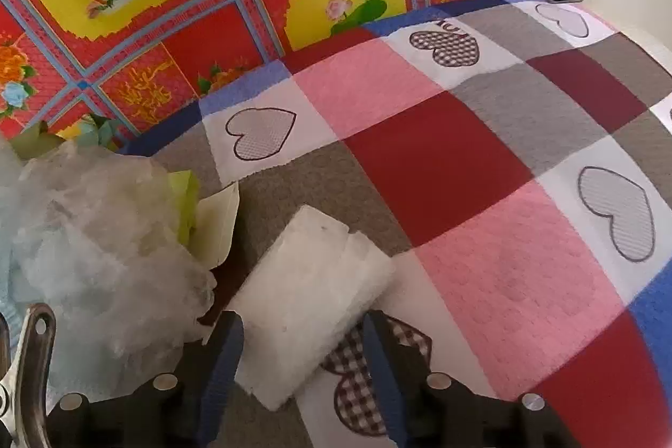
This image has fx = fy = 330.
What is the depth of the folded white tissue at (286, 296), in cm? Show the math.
Physical size ≈ 4.6 cm
Edge pixels: (254, 269), (339, 342)
Apparent size = √((339 − 254)² + (342 − 269)²) = 112 px
Depth = focal length × physical size / apparent size = 330 × 4.6 / 112 = 13.6 cm
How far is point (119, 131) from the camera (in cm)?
25.5
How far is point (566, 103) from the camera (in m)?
0.14
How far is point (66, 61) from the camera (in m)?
0.18
